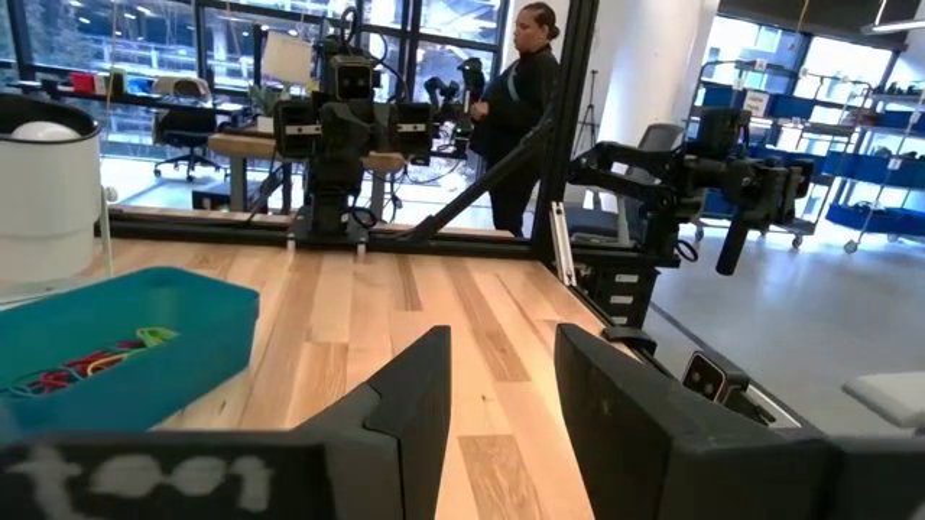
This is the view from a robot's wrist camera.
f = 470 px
> If the gripper moves 10 centimetres in the direction it points, is it still short of the teal bin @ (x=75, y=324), or not?
(a) No (b) Yes
(b)
> Tell me whether the teal bin sits left of the fingers.
(a) Yes (b) No
(a)
